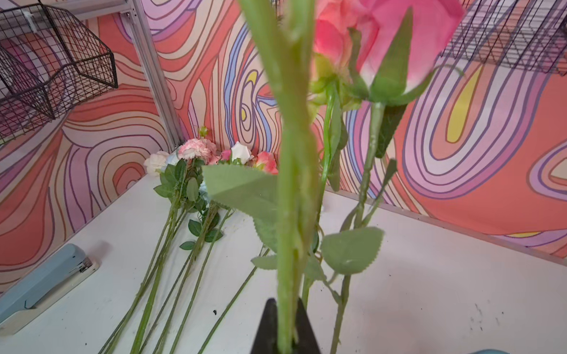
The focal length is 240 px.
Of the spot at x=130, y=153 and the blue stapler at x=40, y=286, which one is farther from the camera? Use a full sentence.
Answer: Between the blue stapler at x=40, y=286 and the spot at x=130, y=153, the greater distance from the camera belongs to the spot at x=130, y=153.
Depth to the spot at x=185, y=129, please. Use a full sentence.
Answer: Measured from the camera, the spot at x=185, y=129 is 79.0 cm away.
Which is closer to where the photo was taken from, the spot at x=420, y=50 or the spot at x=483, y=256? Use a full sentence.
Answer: Between the spot at x=420, y=50 and the spot at x=483, y=256, the one more in the foreground is the spot at x=420, y=50.
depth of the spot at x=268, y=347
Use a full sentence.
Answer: The distance between the lens and the spot at x=268, y=347 is 6.9 cm.
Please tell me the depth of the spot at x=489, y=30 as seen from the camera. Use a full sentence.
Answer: The z-distance from the camera to the spot at x=489, y=30 is 37.0 cm.
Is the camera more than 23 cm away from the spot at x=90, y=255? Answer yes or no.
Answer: yes
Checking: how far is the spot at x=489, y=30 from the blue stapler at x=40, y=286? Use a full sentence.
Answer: The vector from the spot at x=489, y=30 to the blue stapler at x=40, y=286 has a length of 83.2 cm.
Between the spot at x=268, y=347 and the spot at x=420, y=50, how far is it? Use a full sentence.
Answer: As the crow flies, the spot at x=420, y=50 to the spot at x=268, y=347 is 13.8 cm.
